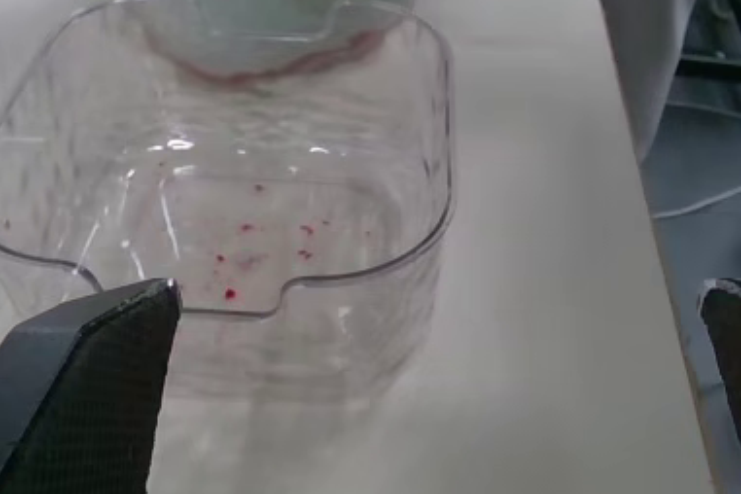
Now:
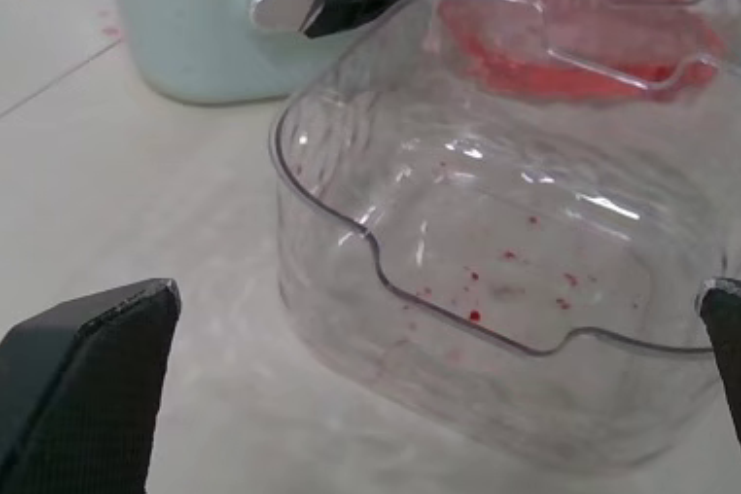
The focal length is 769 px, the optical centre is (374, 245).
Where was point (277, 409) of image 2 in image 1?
hidden
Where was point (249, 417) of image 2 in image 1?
hidden
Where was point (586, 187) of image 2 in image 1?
[298, 141]
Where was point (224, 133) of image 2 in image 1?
out of view
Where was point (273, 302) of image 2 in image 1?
hidden
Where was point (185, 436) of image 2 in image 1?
out of view
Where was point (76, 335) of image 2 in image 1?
on the gripper
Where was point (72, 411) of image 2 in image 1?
on the gripper
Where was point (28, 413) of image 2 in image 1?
on the gripper
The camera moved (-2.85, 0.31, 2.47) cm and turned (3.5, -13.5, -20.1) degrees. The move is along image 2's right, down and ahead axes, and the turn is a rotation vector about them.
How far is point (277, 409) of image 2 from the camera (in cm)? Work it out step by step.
Same point in image 1: hidden, so can't triangulate
Depth ~ 23.7 cm
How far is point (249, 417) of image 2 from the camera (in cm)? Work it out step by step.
Same point in image 1: hidden, so can't triangulate
Depth ~ 23.4 cm
